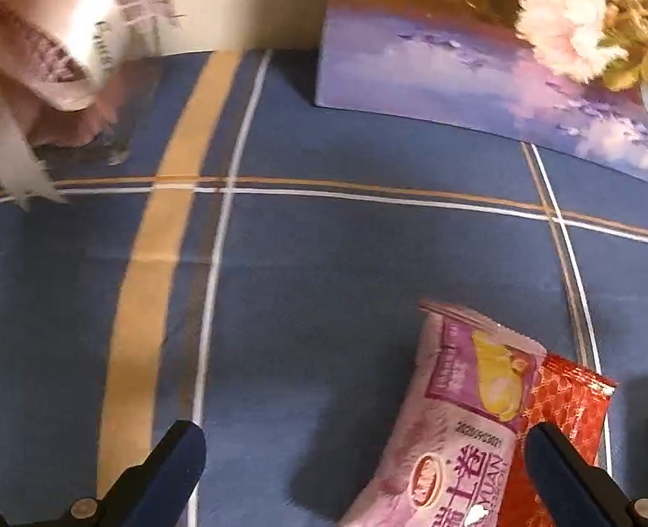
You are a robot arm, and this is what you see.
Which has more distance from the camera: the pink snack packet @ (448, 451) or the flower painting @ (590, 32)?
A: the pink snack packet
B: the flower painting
B
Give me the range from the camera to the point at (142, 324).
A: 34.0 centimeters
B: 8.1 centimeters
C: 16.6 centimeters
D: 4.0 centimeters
C
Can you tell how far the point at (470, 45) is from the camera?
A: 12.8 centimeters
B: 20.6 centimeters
B
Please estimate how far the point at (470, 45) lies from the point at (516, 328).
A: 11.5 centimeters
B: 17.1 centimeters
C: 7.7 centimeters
B
